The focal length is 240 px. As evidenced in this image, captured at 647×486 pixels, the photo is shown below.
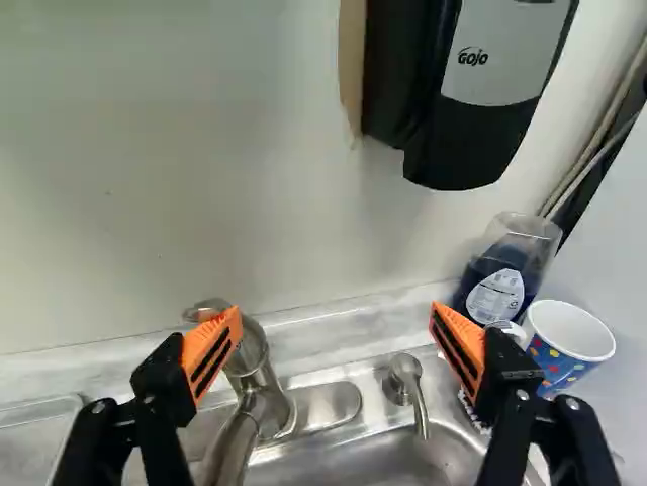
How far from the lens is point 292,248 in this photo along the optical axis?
307 mm

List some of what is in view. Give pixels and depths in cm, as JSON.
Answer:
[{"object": "blue spotted paper cup", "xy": [566, 350], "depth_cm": 25.9}]

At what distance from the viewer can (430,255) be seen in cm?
37.3

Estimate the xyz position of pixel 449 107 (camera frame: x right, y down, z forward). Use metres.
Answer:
(0.076, -0.094, 0.156)

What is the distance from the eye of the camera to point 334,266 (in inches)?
13.46

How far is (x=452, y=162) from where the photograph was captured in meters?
0.179

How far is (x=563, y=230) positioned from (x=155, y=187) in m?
0.496

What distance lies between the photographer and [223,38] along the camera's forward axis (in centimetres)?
17.8

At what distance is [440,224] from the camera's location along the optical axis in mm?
338

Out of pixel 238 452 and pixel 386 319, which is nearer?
pixel 238 452

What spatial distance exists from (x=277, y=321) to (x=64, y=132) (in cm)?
29.8

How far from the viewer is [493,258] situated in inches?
12.52

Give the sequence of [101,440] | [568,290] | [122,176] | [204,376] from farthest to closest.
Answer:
[568,290]
[122,176]
[204,376]
[101,440]

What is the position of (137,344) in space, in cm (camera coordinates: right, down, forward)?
(-26.9, 12.7, 32.9)

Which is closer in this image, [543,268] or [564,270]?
[543,268]

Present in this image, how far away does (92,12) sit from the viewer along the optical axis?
15.1 cm

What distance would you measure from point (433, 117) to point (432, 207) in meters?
0.172

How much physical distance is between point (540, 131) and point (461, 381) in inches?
12.32
